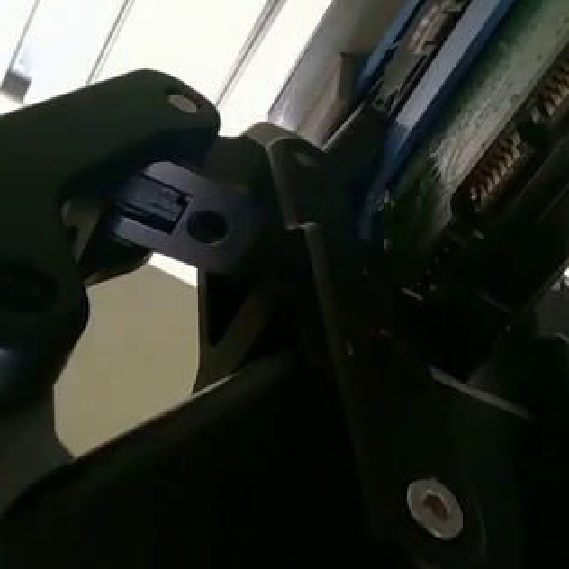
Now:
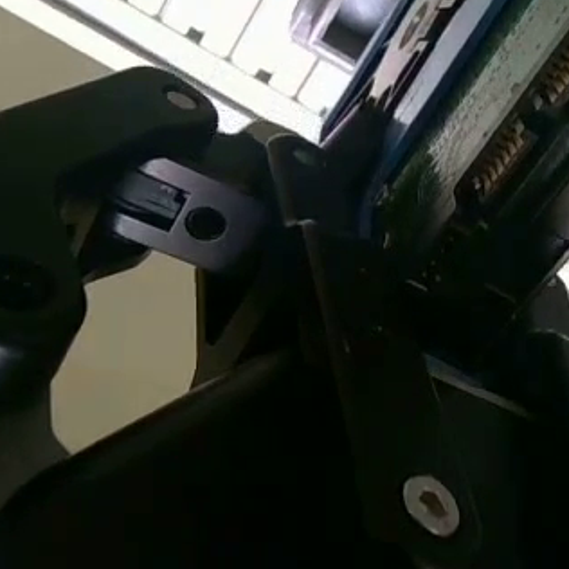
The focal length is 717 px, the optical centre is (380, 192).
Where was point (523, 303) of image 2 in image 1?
on the gripper
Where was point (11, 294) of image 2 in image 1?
on the gripper
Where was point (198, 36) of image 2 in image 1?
hidden
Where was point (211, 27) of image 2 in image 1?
hidden
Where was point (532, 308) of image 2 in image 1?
on the gripper
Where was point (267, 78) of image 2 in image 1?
hidden
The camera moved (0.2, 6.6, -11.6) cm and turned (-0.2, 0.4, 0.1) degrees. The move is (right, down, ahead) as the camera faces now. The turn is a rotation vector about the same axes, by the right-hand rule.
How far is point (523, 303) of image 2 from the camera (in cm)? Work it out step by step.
Same point in image 1: it moves with the camera, so can't triangulate
Estimated depth ≈ 11.4 cm
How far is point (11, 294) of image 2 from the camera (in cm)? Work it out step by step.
Same point in image 1: it moves with the camera, so can't triangulate
Estimated depth ≈ 7.2 cm
